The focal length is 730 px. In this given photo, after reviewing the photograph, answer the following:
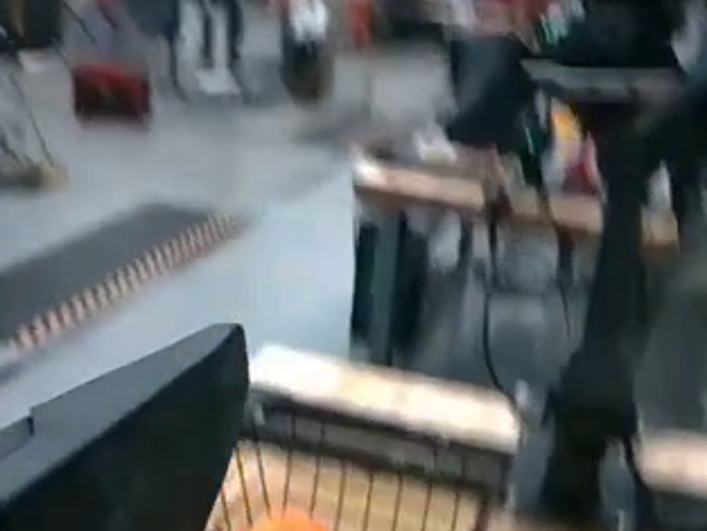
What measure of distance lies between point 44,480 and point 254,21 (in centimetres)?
560.9

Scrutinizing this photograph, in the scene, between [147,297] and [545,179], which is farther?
[147,297]

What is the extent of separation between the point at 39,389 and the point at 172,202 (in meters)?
1.718

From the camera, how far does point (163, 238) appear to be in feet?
11.470

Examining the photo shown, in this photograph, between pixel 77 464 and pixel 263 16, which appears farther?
pixel 263 16

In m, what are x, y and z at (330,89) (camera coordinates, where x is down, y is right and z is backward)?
(-1.301, -0.152, -5.437)

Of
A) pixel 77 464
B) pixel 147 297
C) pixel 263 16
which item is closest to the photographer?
pixel 77 464

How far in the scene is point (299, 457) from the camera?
30.30 inches

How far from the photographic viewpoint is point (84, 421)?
78mm

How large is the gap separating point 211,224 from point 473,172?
2059 millimetres

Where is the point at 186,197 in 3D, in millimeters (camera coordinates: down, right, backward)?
(-359, -855, -3988)

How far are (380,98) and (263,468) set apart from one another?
4.846 metres

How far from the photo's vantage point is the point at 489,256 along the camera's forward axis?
2.736 meters

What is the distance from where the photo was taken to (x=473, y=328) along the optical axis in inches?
100.96

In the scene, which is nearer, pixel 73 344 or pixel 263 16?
pixel 73 344

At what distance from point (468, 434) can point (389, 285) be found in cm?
128.4

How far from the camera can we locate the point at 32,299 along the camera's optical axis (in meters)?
2.883

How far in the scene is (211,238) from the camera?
139.26 inches

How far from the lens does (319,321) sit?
9.327ft

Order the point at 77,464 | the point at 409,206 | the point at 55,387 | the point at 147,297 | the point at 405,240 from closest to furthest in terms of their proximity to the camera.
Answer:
the point at 77,464
the point at 409,206
the point at 405,240
the point at 55,387
the point at 147,297

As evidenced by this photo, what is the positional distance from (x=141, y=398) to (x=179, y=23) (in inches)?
225.05

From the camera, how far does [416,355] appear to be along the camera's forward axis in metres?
2.365

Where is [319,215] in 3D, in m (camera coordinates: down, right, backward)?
(-0.261, -0.163, -3.877)
